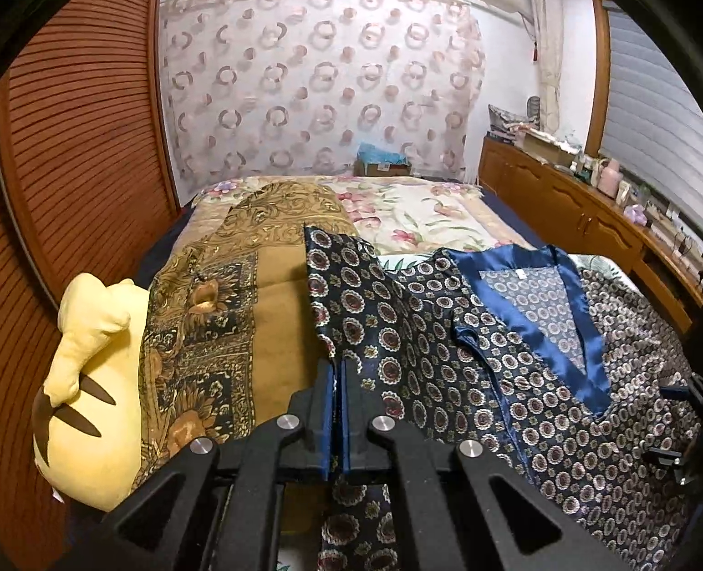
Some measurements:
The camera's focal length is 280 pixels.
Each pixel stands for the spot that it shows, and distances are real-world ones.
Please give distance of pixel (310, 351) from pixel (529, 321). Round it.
22 cm
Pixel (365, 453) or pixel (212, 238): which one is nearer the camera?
pixel (365, 453)
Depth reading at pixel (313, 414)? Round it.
8 cm
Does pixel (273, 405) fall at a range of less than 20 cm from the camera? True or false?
true
